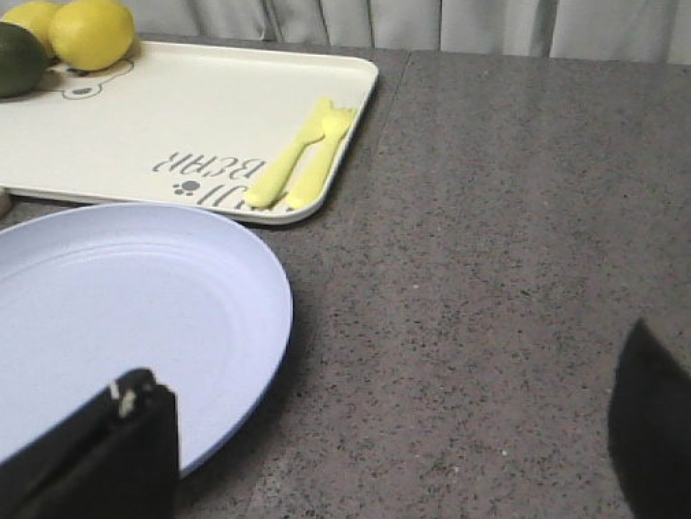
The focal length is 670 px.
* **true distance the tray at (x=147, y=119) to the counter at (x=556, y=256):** 0.37m
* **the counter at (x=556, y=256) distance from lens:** 0.44m
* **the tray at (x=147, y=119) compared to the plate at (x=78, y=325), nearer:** the plate
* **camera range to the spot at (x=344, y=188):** 0.51m
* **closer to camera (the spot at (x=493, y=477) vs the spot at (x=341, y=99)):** the spot at (x=493, y=477)
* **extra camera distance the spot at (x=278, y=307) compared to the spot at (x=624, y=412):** 0.27m
